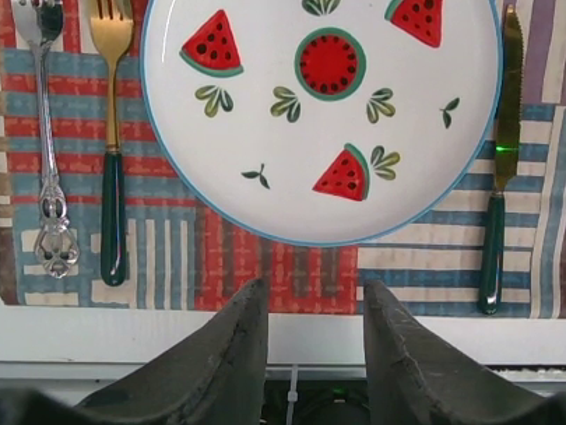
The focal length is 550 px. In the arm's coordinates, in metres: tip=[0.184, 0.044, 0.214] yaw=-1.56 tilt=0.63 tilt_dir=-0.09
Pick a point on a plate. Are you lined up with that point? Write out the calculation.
Plate: pixel (322, 48)
Where the gripper would land if it went straight down: (294, 178)
Offset right in the picture: about 0.018 m
Offset up in the picture: about 0.078 m
Picture right, in the arm's axes = (cos(yaw), sin(yaw)) = (cos(-1.56), sin(-1.56)) = (0.011, -1.000)
Picture up, in the arm's axes = (-sin(yaw), cos(yaw)) = (1.000, 0.011)
Move = offset right * picture right + offset up * picture up = 0.018 * (0.011, -1.000) + 0.078 * (1.000, 0.011) = (0.078, -0.017) m
New position = tip + move = (0.184, 0.044) + (0.078, -0.017) = (0.262, 0.027) m
Length of the move = sqrt(0.078^2 + (-0.017)^2) = 0.080 m
Lined up (within 0.02 m)? 0.080 >= 0.02, so no
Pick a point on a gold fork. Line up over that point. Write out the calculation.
Gold fork: pixel (111, 14)
Where the gripper would land if it went straight down: (294, 178)
Offset right in the picture: about -0.102 m
Offset up in the picture: about 0.097 m
Picture right, in the arm's axes = (cos(yaw), sin(yaw)) = (cos(-1.56), sin(-1.56)) = (0.011, -1.000)
Picture up, in the arm's axes = (-sin(yaw), cos(yaw)) = (1.000, 0.011)
Move = offset right * picture right + offset up * picture up = -0.102 * (0.011, -1.000) + 0.097 * (1.000, 0.011) = (0.096, 0.103) m
New position = tip + move = (0.184, 0.044) + (0.096, 0.103) = (0.280, 0.147) m
Length of the move = sqrt(0.096^2 + 0.103^2) = 0.141 m
Lined up before the move (within 0.02 m)? 0.141 >= 0.02, so no
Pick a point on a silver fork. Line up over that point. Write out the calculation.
Silver fork: pixel (35, 7)
Where the gripper would land if it went straight down: (294, 178)
Offset right in the picture: about -0.143 m
Offset up in the picture: about 0.101 m
Picture right, in the arm's axes = (cos(yaw), sin(yaw)) = (cos(-1.56), sin(-1.56)) = (0.011, -1.000)
Picture up, in the arm's axes = (-sin(yaw), cos(yaw)) = (1.000, 0.011)
Move = offset right * picture right + offset up * picture up = -0.143 * (0.011, -1.000) + 0.101 * (1.000, 0.011) = (0.099, 0.144) m
New position = tip + move = (0.184, 0.044) + (0.099, 0.144) = (0.283, 0.188) m
Length of the move = sqrt(0.099^2 + 0.144^2) = 0.175 m
Lined up before the move (within 0.02 m)? 0.175 >= 0.02, so no
